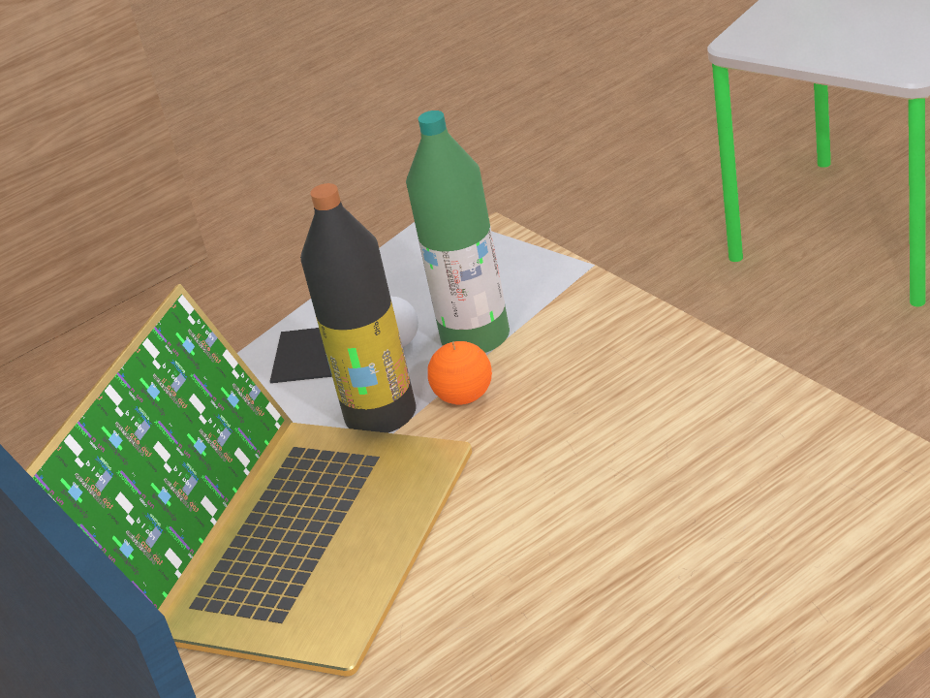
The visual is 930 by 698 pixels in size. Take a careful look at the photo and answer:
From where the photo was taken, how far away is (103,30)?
3.21m

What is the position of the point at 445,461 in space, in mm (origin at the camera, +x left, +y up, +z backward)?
(22, -127, -1846)

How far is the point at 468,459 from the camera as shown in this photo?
1.86 metres

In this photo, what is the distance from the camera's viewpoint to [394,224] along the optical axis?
3.56 meters

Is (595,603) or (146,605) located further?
(595,603)

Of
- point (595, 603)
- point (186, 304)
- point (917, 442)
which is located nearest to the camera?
point (595, 603)

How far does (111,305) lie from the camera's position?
11.378 ft

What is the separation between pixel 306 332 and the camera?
2115 mm

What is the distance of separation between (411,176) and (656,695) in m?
0.68

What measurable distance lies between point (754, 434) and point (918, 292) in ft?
4.27

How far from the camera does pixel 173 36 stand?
4.56 meters

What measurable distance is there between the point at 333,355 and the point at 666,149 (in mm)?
1899

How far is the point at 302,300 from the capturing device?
11.079 ft

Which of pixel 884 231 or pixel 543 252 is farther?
pixel 884 231

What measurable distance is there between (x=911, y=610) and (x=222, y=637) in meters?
0.69

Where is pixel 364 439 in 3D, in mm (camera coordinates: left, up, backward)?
(117, -105, -1903)

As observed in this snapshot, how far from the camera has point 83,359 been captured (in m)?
3.34

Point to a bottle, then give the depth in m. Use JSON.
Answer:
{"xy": [455, 238], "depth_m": 1.920}
